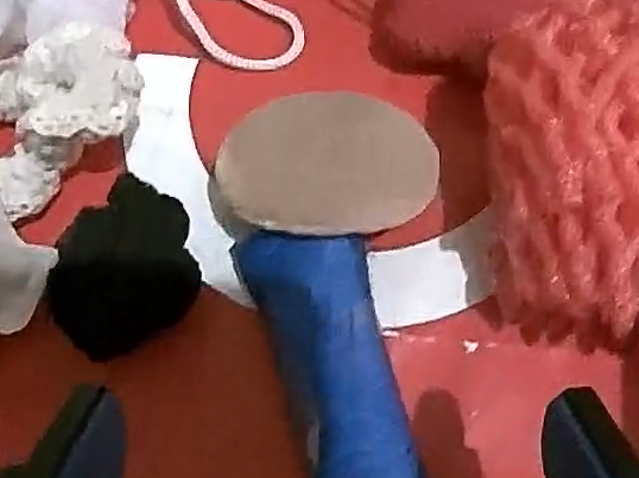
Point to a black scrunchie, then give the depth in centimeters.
(122, 272), 15.6 cm

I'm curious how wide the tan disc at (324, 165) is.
5.4 cm

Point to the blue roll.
(336, 390)

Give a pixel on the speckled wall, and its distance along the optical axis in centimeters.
I can't answer that: there isn't a speckled wall in the photo.

